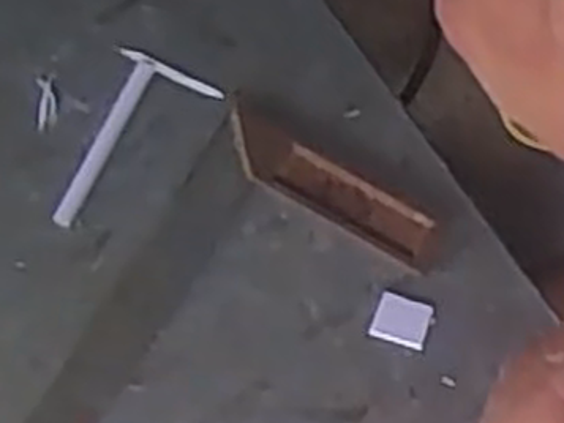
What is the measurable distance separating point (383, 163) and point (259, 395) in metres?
0.117

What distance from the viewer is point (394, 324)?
53.9 centimetres

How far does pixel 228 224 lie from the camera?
55.8cm

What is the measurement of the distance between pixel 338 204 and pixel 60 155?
12.8 centimetres

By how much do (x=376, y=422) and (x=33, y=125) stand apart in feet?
0.677

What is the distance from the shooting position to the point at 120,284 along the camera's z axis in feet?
1.825

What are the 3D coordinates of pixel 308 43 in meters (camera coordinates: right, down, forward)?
(0.013, -0.078, 0.580)

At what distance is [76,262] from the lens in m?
0.559

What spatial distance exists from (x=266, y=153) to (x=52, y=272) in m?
0.108

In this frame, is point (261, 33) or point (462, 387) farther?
point (261, 33)

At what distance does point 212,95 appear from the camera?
22.67 inches

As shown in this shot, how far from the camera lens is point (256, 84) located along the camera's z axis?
0.574m

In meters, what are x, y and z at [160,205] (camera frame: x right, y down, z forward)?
(-0.054, -0.002, 0.566)

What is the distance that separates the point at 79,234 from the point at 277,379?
0.362ft

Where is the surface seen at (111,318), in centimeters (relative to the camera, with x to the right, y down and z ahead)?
(-7.5, 4.7, 55.2)

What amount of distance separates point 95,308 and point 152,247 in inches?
1.45

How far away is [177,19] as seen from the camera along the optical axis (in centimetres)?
58.9

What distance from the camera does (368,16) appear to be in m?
1.396

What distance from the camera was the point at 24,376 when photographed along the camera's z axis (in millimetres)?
546
